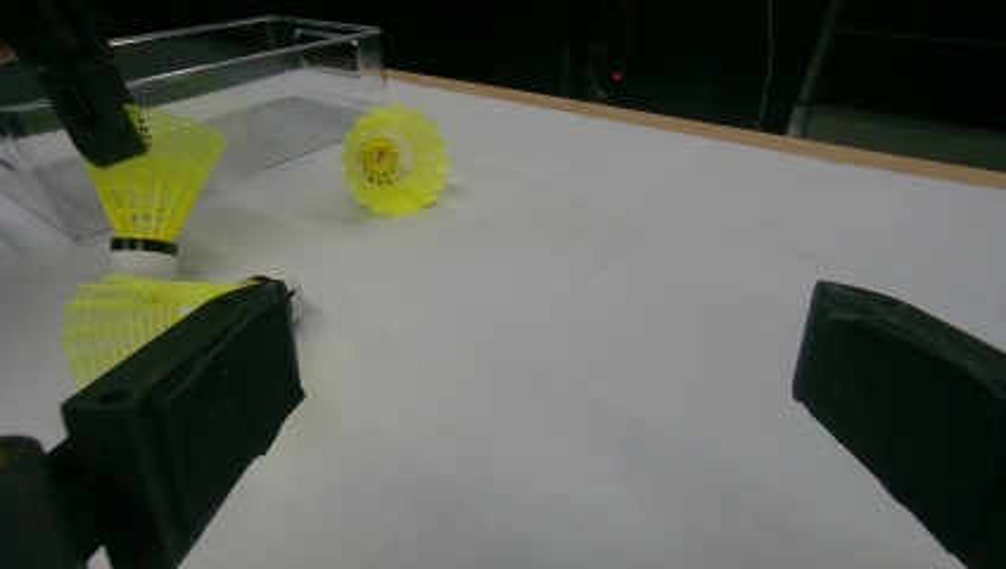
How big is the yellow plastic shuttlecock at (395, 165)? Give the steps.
Actual span: about 6.3 cm
Opposite edges: (395, 105), (395, 214)
Span in pixels = 214 - 105 = 109 px
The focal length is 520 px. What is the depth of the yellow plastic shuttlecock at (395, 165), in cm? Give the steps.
Depth = focal length * actual span / span in pixels = 520 * 6.3 / 109 = 30.1 cm
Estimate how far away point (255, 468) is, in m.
0.169
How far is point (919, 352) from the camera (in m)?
0.066
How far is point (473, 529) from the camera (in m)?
0.153
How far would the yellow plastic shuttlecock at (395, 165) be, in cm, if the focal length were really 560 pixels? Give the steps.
Depth = focal length * actual span / span in pixels = 560 * 6.3 / 109 = 32.4 cm
